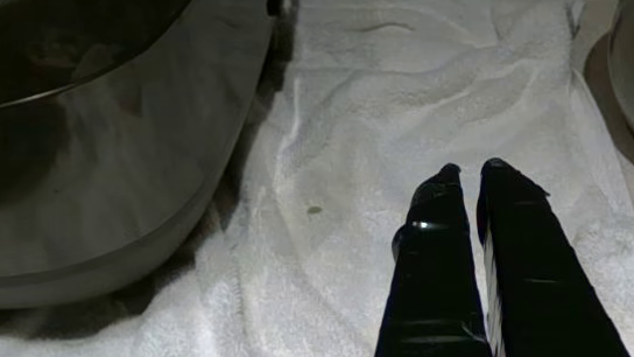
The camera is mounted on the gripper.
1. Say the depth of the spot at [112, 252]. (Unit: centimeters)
Depth: 35.4 centimeters.
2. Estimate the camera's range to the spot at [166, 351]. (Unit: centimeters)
About 37.4 centimeters.
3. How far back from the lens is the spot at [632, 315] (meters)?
0.330 meters, roughly.
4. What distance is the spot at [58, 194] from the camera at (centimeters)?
Maybe 32.5 centimeters.
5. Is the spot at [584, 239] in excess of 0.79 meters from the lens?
no
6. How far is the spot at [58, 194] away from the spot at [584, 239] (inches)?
roughly 10.0 inches
